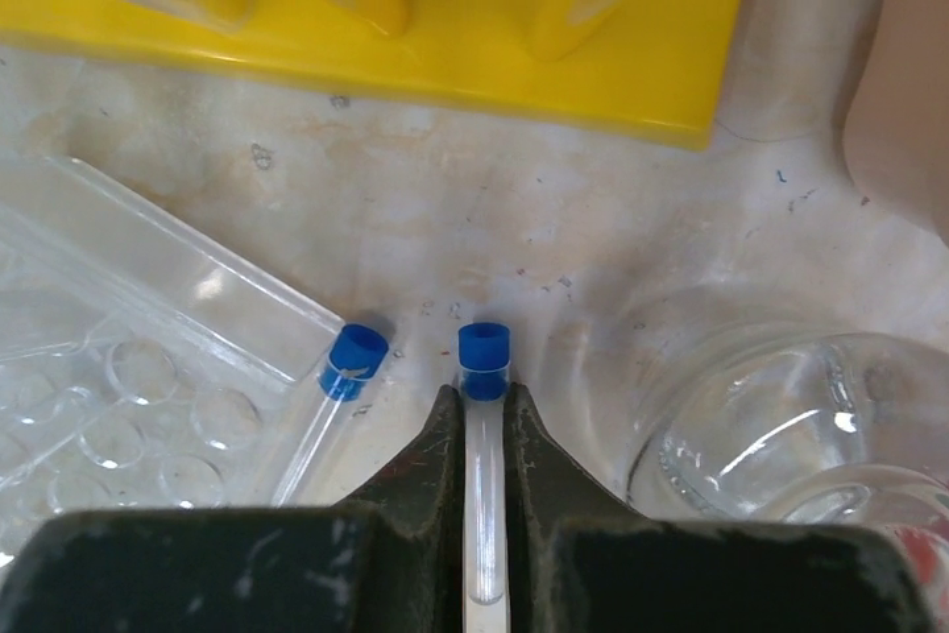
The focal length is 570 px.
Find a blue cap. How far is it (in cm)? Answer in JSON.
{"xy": [360, 346], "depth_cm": 13.9}
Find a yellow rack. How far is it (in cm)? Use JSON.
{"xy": [632, 85], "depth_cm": 11.4}
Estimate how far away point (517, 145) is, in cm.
13.1
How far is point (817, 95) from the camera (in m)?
0.126
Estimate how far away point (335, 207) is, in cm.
13.6
